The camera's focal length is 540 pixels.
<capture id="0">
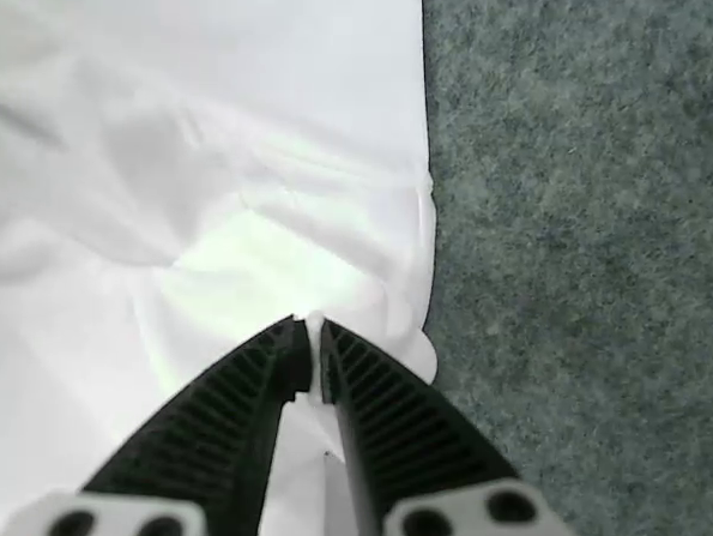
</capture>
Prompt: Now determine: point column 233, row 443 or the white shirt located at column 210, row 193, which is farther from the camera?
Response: The white shirt located at column 210, row 193 is the more distant one.

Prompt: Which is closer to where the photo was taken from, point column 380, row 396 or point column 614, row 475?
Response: The closer one is point column 380, row 396.

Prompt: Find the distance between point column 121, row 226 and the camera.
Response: 16.3 centimeters or so.

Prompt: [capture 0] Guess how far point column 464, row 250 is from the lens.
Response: Looks like 17.4 centimeters.

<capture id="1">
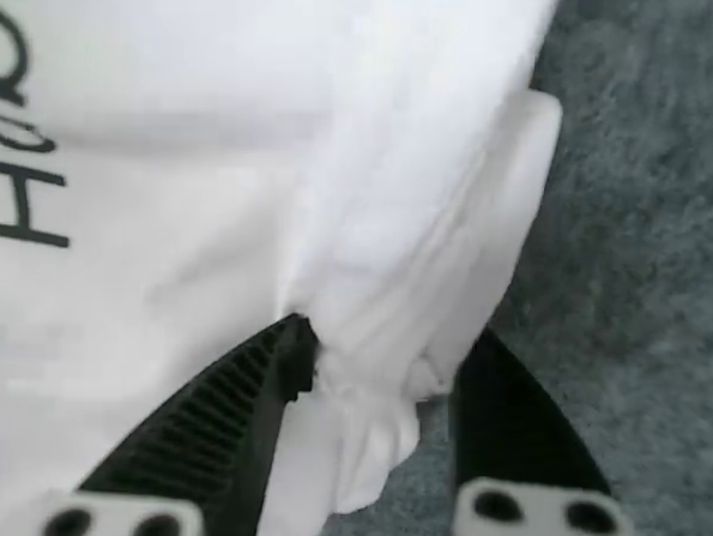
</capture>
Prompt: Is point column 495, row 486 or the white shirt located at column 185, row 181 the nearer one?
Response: Point column 495, row 486, it seems.

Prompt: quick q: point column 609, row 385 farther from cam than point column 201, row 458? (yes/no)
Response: yes

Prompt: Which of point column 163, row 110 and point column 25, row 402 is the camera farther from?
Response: Probably point column 25, row 402.

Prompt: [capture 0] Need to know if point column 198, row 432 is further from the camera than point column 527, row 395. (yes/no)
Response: no

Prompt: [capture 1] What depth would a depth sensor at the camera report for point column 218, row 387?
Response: About 10.1 centimeters.

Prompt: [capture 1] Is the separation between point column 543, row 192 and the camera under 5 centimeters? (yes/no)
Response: no

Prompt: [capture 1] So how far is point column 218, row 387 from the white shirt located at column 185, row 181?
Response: Approximately 4.2 centimeters.

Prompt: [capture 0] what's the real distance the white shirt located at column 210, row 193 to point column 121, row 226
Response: Best guess: 2.8 centimeters.

